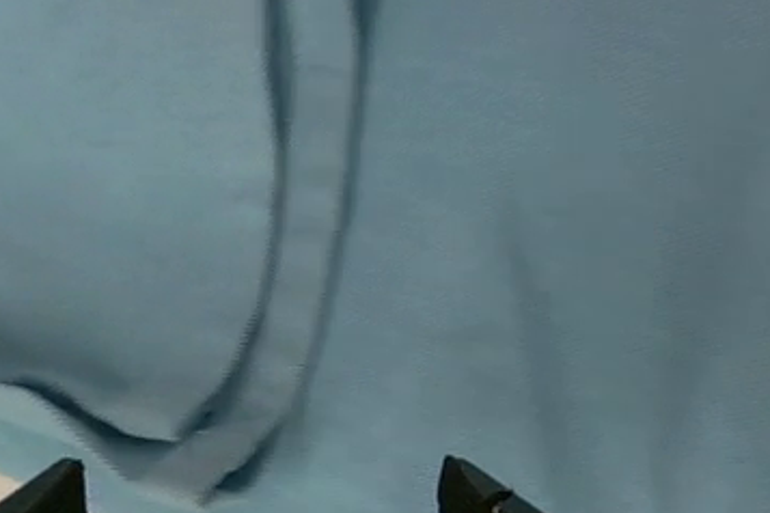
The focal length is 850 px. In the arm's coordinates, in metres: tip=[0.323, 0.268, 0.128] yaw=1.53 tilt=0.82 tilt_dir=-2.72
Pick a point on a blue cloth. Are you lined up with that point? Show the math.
Blue cloth: pixel (257, 177)
Spot straight below the gripper: (414, 386)
Offset right in the image: about -0.053 m
Offset up in the image: about 0.060 m
Image right, in the arm's axes = (cos(yaw), sin(yaw)) = (cos(1.53), sin(1.53)) = (0.041, 0.999)
Image up, in the arm's axes = (-sin(yaw), cos(yaw)) = (-0.999, 0.041)
Move = offset right * image right + offset up * image up = -0.053 * (0.041, 0.999) + 0.060 * (-0.999, 0.041) = (-0.062, -0.050) m
Goal = tip + move = (0.323, 0.268) + (-0.062, -0.050) = (0.261, 0.218) m
Distance to move = sqrt((-0.062)^2 + (-0.050)^2) = 0.080 m
Lined up (within 0.02 m)? 0.080 >= 0.02, so no
